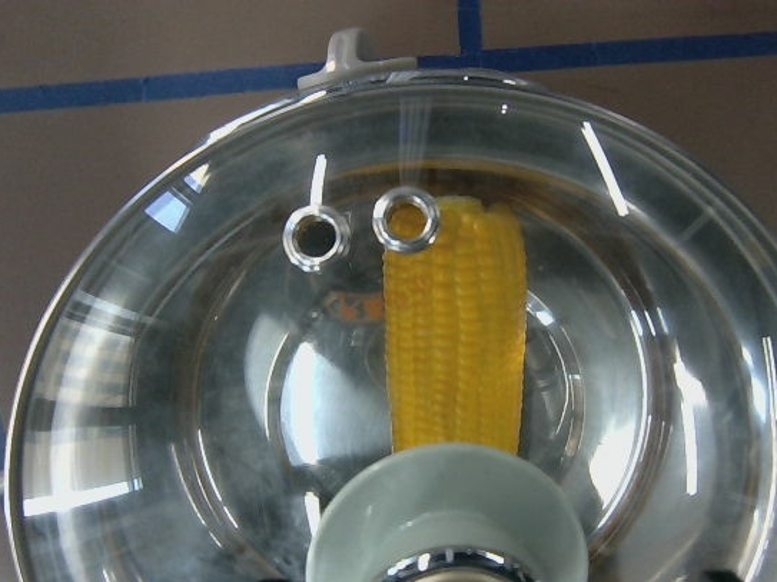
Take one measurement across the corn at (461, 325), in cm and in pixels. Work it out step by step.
Real size ≈ 4.7 cm
Endpoints: (387, 325), (524, 325)
Apparent size = 524 − 387 = 137 px
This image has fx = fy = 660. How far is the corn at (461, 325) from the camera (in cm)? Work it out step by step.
Distance from the camera = focal length × real size ÷ apparent size = 660 × 4.7 ÷ 137 = 22.6 cm
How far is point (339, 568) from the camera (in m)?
0.154
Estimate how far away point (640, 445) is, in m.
0.262
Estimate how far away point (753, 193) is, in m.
0.307
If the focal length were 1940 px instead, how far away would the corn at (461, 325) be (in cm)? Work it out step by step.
Distance from the camera = focal length × real size ÷ apparent size = 1940 × 4.7 ÷ 137 = 66.6 cm
